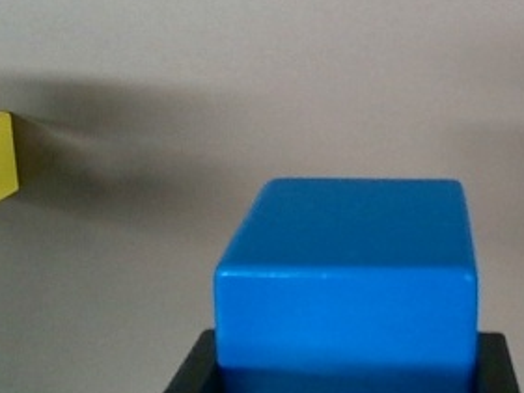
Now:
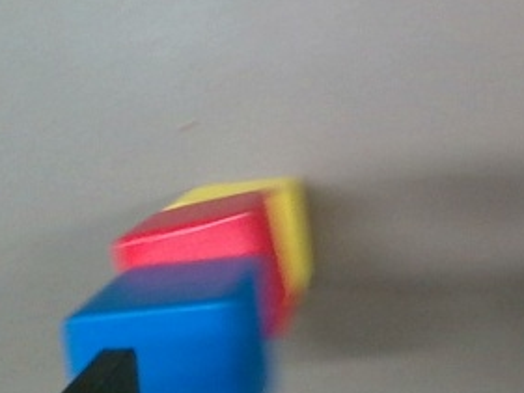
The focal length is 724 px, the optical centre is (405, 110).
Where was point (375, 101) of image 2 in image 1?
[61, 67]
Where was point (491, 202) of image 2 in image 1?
[150, 163]
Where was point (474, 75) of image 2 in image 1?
[140, 58]
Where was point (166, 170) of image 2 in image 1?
out of view
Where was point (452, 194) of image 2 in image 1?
[119, 152]
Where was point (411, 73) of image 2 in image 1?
[89, 49]
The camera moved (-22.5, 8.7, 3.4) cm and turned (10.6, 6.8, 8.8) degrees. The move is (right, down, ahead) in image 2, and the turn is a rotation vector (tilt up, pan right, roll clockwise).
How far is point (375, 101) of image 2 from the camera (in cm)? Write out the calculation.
In image 1: (61, 67)
Lens distortion: small
With the camera's turn undone = (61, 67) rotated by (-10.6, -6.8, -8.8) degrees = (-49, 268)
Parallax in x = -49 - 375 = -424 px
Pixels from centre = -49 - 405 = -454 px
Depth = (focal length * move right - pixels from centre * move ahead) / parallax = (724 * (-22.5) - (-454) * 3.4) / (-424) = (-16290 - (-1543.6)) / (-424) = -14746.4 / (-424) = 34.8 cm
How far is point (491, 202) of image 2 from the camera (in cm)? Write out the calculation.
In image 1: (150, 163)
Lens distortion: small
With the camera's turn undone = (150, 163) rotated by (-10.6, -6.8, -8.8) degrees = (60, 357)
Parallax in x = 60 - 491 = -431 px
Pixels from centre = 60 - 405 = -345 px
Depth = (focal length * move right - pixels from centre * move ahead) / parallax = (724 * (-22.5) - (-345) * 3.4) / (-431) = (-16290 - (-1173)) / (-431) = -15117 / (-431) = 35.1 cm
